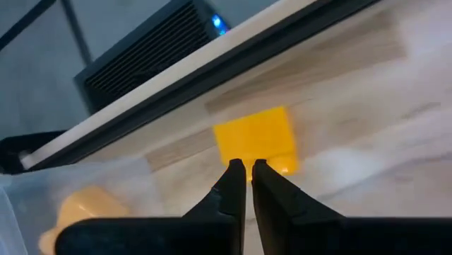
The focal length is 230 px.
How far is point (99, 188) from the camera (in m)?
0.29
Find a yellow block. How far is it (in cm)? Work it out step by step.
Location: (255, 137)
Endpoints: (221, 157), (293, 138)
Span in the image = sqrt((293 - 221)^2 + (157 - 138)^2) = 74 px
True span: about 6.3 cm
Depth = focal length * true span / span in the image = 230 * 6.3 / 74 = 19.6 cm
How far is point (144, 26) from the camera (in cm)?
59.4
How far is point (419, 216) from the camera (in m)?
0.19
